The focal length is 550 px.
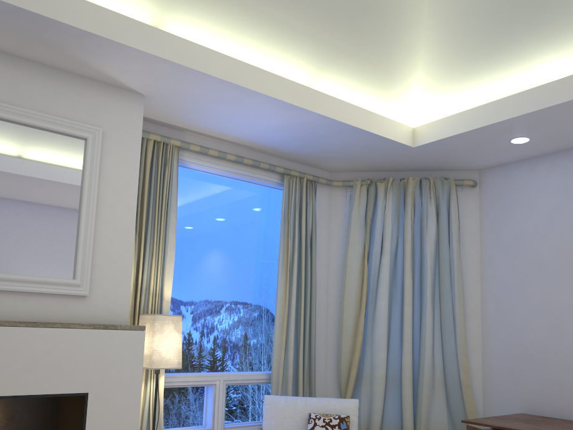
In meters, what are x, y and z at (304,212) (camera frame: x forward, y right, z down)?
(4.43, 0.14, -0.02)

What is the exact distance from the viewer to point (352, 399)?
3.58m

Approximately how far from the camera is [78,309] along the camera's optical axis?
2.92m

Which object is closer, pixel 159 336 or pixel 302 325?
pixel 159 336

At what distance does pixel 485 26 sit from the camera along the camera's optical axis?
11.3 ft

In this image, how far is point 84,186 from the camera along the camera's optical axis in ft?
9.88

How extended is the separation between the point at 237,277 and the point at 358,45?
182cm

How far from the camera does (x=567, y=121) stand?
3.56 metres

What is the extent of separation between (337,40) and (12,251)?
222cm

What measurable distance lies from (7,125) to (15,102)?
0.44 ft

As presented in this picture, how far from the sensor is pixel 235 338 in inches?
159

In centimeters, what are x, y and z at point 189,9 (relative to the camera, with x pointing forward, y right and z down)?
(302, -52, -109)

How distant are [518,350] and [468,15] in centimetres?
238

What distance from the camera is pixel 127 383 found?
115 inches

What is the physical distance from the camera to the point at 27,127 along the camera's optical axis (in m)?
2.90

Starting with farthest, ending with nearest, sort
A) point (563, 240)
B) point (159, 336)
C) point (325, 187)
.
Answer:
point (325, 187) > point (563, 240) > point (159, 336)

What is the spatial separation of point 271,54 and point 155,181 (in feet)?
3.67

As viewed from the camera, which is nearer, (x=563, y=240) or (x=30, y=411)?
(x=30, y=411)

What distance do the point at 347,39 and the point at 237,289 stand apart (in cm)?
190

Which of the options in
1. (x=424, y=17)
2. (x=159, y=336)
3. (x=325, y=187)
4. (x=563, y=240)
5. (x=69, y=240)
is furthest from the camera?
(x=325, y=187)

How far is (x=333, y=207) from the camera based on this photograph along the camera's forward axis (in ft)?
15.5

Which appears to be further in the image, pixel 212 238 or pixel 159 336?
pixel 212 238

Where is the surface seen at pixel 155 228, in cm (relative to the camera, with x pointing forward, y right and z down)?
(361, -85, 9)
